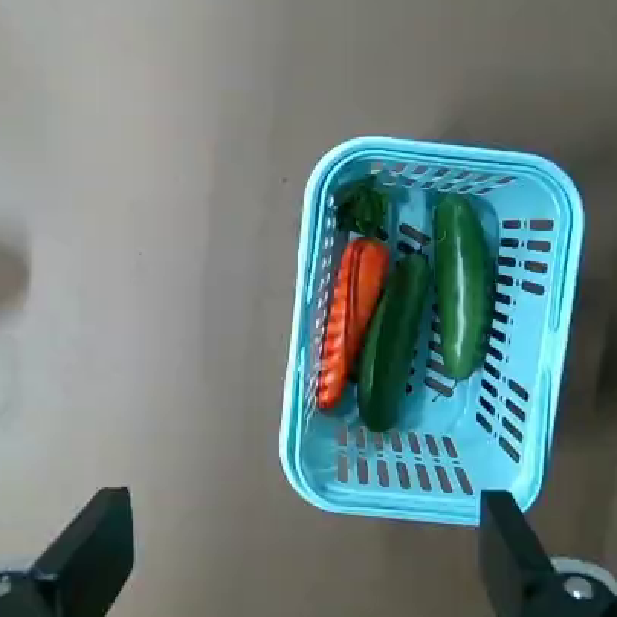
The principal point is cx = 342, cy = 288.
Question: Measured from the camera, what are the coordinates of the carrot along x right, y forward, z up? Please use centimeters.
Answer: (1.8, 52.8, 1.5)

